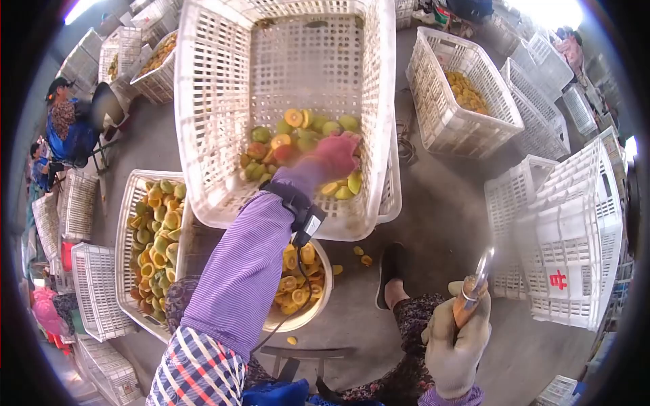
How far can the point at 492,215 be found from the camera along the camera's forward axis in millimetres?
630

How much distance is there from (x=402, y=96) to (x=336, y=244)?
27.39 inches

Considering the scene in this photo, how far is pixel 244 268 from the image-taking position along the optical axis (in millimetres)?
196

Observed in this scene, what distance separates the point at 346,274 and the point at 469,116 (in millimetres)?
660

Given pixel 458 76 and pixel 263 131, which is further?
pixel 458 76

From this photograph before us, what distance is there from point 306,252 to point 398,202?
9.23 inches

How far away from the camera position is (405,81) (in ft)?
2.64

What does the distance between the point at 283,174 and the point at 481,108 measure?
0.86 metres

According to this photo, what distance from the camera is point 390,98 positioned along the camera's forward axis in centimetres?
24.2

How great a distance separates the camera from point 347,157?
1.252ft

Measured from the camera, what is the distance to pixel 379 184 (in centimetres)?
30.4

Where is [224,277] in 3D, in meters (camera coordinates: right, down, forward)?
(-0.100, 0.072, 0.183)

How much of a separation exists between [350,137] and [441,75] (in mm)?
433

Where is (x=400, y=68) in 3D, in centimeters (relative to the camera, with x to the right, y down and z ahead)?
(38.1, -68.9, 82.3)

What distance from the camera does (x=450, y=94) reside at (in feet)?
1.56

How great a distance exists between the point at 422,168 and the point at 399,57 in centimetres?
61.8

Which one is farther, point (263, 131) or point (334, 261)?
point (334, 261)

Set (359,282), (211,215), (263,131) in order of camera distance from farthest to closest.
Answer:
(359,282)
(263,131)
(211,215)

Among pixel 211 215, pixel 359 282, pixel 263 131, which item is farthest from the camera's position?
pixel 359 282

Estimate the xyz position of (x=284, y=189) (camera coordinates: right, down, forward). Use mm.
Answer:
(-55, -23, 287)

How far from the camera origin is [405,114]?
78.4cm

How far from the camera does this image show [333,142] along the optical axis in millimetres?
389
